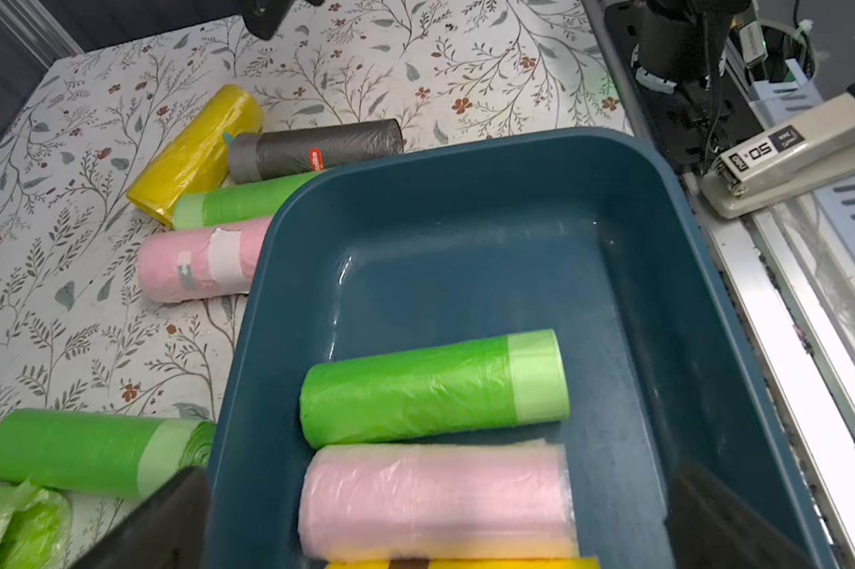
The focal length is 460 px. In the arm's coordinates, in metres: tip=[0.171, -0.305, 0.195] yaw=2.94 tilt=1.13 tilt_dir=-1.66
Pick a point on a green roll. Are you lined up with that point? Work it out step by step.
Green roll: at (478, 385)
Going straight down, the gripper lands at: (505, 543)
Error right in the picture ≈ -0.008 m
Error up in the picture ≈ 0.066 m
Picture right, in the arm's axes = (cos(yaw), sin(yaw)) = (cos(2.94), sin(2.94)) = (-0.980, 0.200)
Picture up, in the arm's axes = (-sin(yaw), cos(yaw)) = (-0.200, -0.980)
Move = error right × picture right + error up × picture up = -0.008 × (-0.980, 0.200) + 0.066 × (-0.200, -0.980) = (-0.005, -0.066) m
Target = tip + move = (0.171, -0.305) + (-0.005, -0.066) = (0.166, -0.371) m
Length of the move = √((-0.005)² + (-0.066)²) = 0.066 m
Lined up (within 0.02 m)? 0.066 ≥ 0.02, so no
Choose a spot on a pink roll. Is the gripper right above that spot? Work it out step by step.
Pink roll: at (391, 499)
Going straight down, the gripper lands at: (505, 543)
Error right in the picture ≈ -0.051 m
Error up in the picture ≈ 0.017 m
Picture right, in the arm's axes = (cos(yaw), sin(yaw)) = (cos(2.94), sin(2.94)) = (-0.980, 0.200)
Picture up, in the arm's axes = (-sin(yaw), cos(yaw)) = (-0.200, -0.980)
Move = error right × picture right + error up × picture up = -0.051 × (-0.980, 0.200) + 0.017 × (-0.200, -0.980) = (0.047, -0.027) m
Target = tip + move = (0.171, -0.305) + (0.047, -0.027) = (0.218, -0.332) m
Length of the move = √(0.047² + (-0.027)²) = 0.054 m
Lined up (within 0.02 m)? 0.054 ≥ 0.02, so no
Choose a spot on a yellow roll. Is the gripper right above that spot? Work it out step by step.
Yellow roll: at (189, 167)
Going straight down, the gripper lands at: (505, 543)
Error right in the picture ≈ -0.247 m
Error up in the picture ≈ 0.261 m
Picture right, in the arm's axes = (cos(yaw), sin(yaw)) = (cos(2.94), sin(2.94)) = (-0.980, 0.200)
Picture up, in the arm's axes = (-sin(yaw), cos(yaw)) = (-0.200, -0.980)
Move = error right × picture right + error up × picture up = -0.247 × (-0.980, 0.200) + 0.261 × (-0.200, -0.980) = (0.190, -0.305) m
Target = tip + move = (0.171, -0.305) + (0.190, -0.305) = (0.361, -0.610) m
Length of the move = √(0.190² + (-0.305)²) = 0.359 m
Lined up (within 0.02 m)? 0.359 ≥ 0.02, so no
